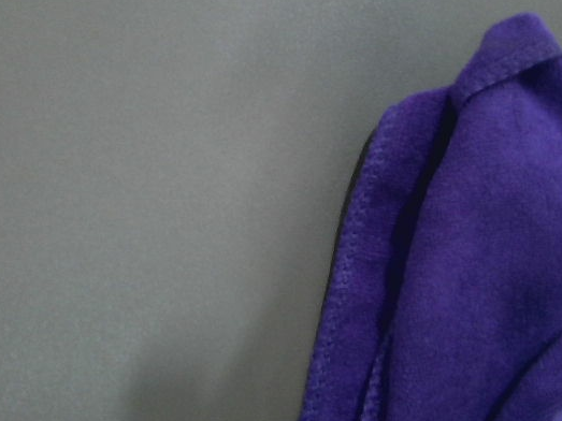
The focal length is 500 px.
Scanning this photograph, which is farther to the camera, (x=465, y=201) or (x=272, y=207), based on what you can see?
(x=272, y=207)

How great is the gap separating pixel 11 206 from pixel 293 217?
86mm

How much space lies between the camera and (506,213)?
14.3 centimetres

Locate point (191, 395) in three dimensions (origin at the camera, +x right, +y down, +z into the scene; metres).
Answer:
(-0.028, 0.058, 0.156)

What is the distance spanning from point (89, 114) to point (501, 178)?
126 mm

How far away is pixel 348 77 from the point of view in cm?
17.0

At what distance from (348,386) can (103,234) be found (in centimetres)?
9.0

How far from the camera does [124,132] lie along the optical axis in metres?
0.158

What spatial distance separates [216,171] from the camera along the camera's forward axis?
161 mm

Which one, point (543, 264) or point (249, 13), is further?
point (249, 13)

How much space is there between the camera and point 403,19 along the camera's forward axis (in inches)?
6.84

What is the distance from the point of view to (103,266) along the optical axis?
6.09 inches

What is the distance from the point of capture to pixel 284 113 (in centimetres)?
16.6

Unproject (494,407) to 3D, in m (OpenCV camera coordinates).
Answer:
(0.067, 0.062, 0.153)

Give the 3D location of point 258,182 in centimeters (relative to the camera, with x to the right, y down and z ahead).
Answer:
(-0.7, -0.9, 16.3)

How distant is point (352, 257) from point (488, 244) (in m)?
0.041

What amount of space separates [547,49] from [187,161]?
11.3cm

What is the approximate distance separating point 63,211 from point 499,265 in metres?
0.132

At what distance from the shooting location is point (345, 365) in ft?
0.514

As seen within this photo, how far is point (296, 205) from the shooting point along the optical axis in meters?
0.165
